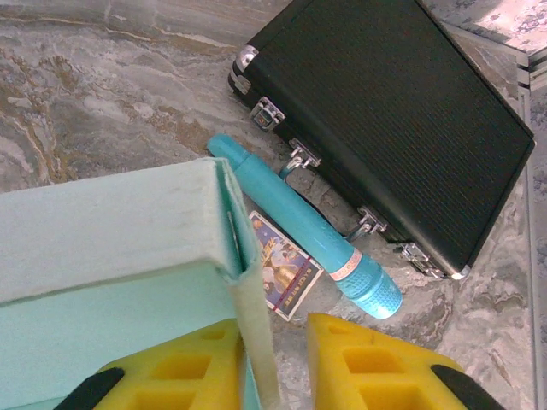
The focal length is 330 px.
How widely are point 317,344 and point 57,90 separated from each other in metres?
0.31

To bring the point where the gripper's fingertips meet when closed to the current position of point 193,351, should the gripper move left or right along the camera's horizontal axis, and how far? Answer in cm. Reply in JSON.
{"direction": "left", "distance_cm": 1.9}

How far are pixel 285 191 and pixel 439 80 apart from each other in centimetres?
19.9

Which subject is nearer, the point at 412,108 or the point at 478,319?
the point at 412,108

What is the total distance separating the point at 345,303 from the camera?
1.127 feet

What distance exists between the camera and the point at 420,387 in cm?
5.8

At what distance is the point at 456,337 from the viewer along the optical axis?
0.39 m

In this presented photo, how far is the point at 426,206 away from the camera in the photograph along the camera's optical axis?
31.2 centimetres

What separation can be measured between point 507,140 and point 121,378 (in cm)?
42.5

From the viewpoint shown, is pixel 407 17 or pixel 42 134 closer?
pixel 42 134

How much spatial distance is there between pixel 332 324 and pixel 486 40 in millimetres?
552

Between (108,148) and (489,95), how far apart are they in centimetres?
39.0

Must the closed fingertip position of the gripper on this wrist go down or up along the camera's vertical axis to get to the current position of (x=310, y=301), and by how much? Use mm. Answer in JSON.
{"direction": "down", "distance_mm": 60}

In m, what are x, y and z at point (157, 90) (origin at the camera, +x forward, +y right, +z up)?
(0.306, -0.108, 0.106)

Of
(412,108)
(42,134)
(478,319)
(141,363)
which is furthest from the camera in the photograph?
(478,319)

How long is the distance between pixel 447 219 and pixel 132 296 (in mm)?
300

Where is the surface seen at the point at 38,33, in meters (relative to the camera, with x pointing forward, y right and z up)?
(0.278, -0.198, 0.145)

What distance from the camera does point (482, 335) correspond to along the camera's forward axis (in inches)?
15.71

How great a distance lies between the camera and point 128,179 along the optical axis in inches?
3.05

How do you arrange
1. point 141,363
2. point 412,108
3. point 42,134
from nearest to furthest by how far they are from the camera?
point 141,363
point 42,134
point 412,108

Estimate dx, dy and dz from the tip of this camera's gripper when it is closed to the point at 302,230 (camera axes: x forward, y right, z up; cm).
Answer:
(21.0, 2.4, 1.3)

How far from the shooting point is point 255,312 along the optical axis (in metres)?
0.06

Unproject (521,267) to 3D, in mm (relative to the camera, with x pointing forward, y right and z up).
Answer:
(436, 326, -82)

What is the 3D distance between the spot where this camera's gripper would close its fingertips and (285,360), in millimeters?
249

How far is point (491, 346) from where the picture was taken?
40.1 centimetres

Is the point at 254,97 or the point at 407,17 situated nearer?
the point at 254,97

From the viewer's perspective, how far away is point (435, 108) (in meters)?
0.33
